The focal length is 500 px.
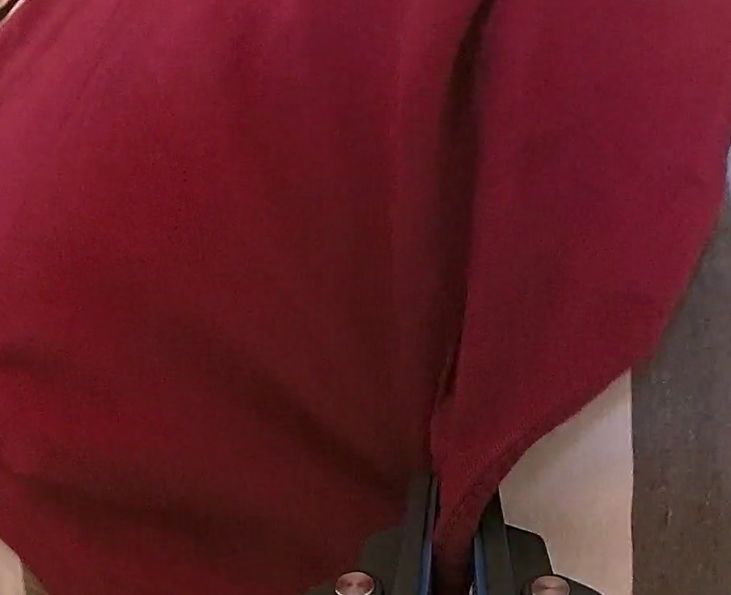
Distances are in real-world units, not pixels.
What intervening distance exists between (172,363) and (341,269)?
0.175 feet

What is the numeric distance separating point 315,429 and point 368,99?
0.337ft

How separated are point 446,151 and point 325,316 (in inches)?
2.26

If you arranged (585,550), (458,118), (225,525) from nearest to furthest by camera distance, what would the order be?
(585,550) < (225,525) < (458,118)

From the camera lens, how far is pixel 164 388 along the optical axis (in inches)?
5.00

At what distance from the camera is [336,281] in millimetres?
127

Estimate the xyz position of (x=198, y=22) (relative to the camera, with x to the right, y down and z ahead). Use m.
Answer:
(-0.084, -0.130, 0.199)

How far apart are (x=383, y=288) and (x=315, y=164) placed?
0.048 metres

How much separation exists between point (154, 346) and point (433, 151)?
96mm

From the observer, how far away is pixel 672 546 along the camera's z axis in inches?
3.41

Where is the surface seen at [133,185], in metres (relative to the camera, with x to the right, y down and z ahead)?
(-0.084, -0.041, 0.161)

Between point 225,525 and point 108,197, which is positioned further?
point 108,197

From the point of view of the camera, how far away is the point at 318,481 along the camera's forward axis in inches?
4.30

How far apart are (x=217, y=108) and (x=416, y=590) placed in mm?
164

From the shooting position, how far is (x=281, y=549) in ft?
0.354

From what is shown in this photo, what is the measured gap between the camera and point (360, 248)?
0.424 feet

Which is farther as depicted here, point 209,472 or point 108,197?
point 108,197

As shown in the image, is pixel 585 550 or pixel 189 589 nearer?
pixel 585 550

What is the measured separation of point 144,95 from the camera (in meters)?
0.184

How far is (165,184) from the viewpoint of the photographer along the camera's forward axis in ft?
0.512

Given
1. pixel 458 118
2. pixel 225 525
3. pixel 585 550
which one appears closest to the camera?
pixel 585 550

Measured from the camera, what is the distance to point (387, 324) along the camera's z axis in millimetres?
119

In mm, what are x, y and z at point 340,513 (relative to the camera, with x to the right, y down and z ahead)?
(-7, 49, 106)
